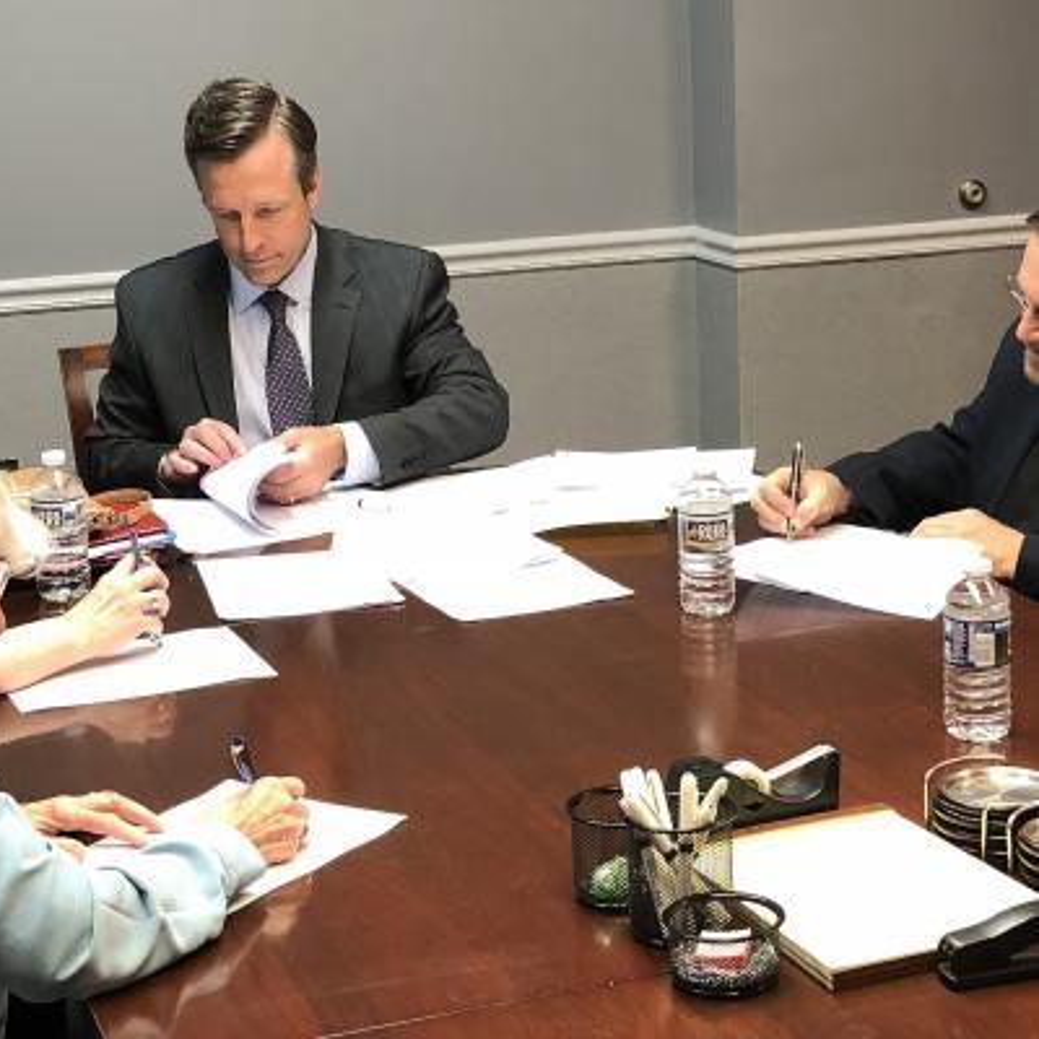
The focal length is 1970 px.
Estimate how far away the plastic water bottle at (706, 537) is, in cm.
249.4
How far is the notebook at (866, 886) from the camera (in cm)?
157.6
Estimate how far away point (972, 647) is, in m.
1.978
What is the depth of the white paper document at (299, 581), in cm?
268.0
